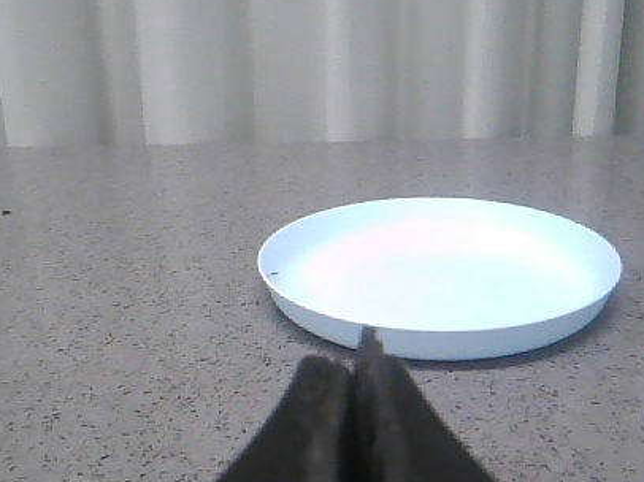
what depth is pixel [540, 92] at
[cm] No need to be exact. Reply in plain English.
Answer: Somewhere near 74 centimeters.
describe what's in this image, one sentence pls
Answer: A pale, empty round plate sits on a speckled grey-brown surface with a light ribbed backdrop behind it and a blurry dark gripper tip in the foreground.
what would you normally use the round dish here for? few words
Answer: serving or holding food
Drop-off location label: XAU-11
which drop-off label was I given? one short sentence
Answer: The drop-off label is XAU-11.
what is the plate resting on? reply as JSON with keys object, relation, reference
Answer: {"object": "plate", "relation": "on", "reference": "speckled surface"}
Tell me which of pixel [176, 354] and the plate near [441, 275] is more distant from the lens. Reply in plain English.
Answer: That's the plate near [441, 275].
